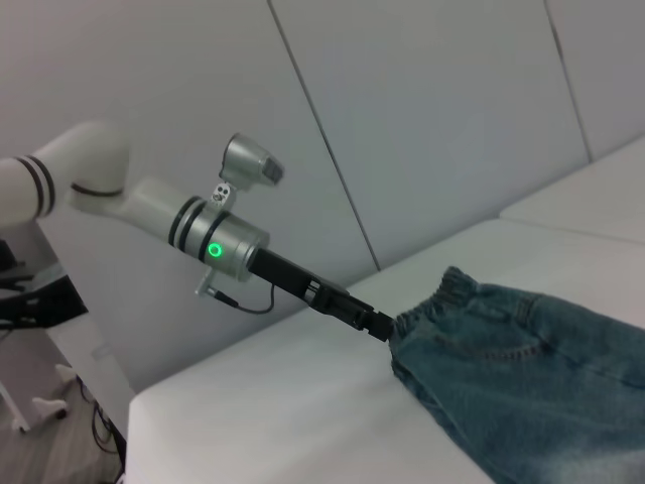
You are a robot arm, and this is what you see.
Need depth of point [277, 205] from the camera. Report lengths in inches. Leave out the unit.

33.3

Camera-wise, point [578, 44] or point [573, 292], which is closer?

point [573, 292]

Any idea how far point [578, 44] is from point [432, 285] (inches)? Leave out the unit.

18.1

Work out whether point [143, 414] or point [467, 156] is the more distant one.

point [467, 156]

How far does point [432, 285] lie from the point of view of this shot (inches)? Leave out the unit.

30.2

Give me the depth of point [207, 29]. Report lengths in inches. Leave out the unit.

30.6

